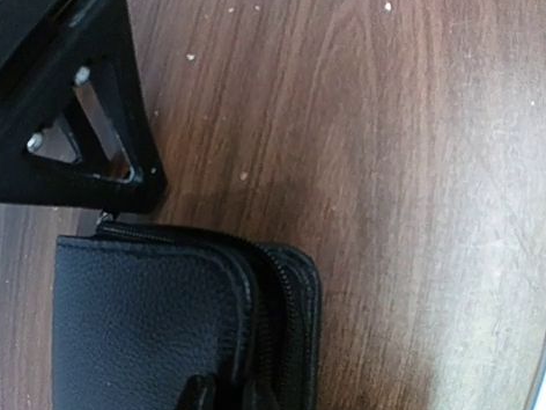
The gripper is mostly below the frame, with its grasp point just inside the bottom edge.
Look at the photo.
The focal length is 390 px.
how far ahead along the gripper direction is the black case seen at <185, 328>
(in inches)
Roughly 0.5 inches.

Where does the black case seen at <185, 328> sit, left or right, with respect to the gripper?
Left.

